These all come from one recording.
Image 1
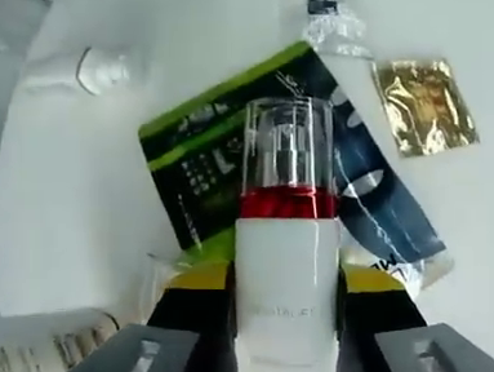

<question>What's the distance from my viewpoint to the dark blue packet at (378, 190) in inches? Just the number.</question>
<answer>5.0</answer>
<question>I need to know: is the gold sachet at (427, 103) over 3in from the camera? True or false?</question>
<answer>True.</answer>
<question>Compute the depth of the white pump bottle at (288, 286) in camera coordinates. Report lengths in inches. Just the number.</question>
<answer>3.5</answer>
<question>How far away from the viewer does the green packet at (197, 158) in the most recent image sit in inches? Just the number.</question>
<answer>5.9</answer>
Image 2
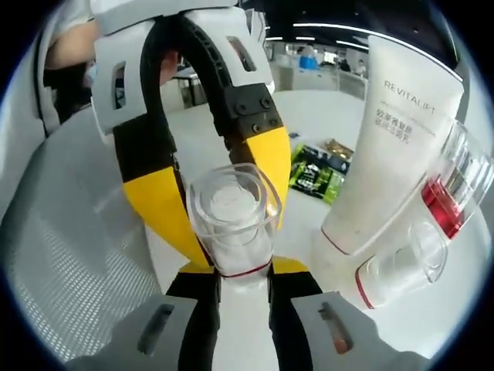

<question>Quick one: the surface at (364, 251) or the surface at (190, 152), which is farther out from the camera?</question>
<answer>surface at (190, 152)</answer>
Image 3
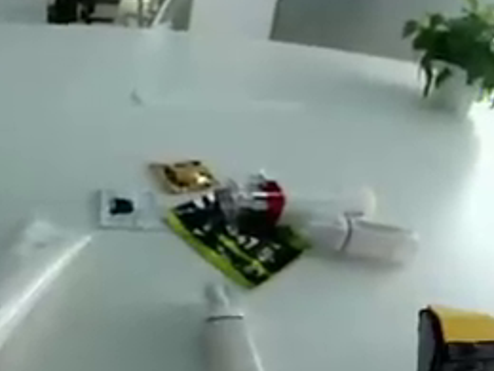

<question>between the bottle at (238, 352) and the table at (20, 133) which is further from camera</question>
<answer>table</answer>
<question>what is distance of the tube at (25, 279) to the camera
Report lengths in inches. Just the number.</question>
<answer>10.0</answer>
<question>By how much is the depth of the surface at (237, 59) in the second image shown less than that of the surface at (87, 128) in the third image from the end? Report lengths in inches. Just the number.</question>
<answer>4.3</answer>
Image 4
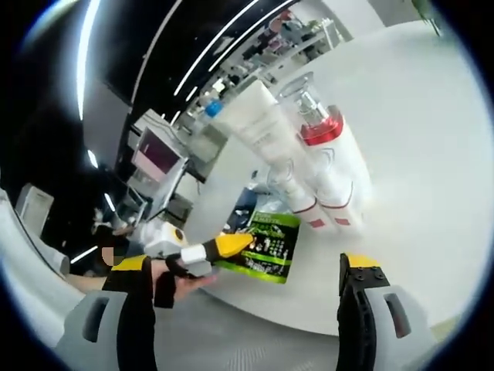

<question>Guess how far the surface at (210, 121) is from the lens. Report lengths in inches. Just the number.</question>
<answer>120.2</answer>
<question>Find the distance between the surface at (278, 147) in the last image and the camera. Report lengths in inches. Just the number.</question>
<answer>5.8</answer>
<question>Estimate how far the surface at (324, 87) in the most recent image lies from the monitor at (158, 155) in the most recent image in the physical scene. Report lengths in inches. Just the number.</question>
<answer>29.6</answer>
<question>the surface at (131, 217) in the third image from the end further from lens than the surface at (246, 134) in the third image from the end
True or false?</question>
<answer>True.</answer>
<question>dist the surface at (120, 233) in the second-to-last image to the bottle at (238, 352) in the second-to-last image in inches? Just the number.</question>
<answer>6.6</answer>
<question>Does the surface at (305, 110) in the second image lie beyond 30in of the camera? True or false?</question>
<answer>False.</answer>
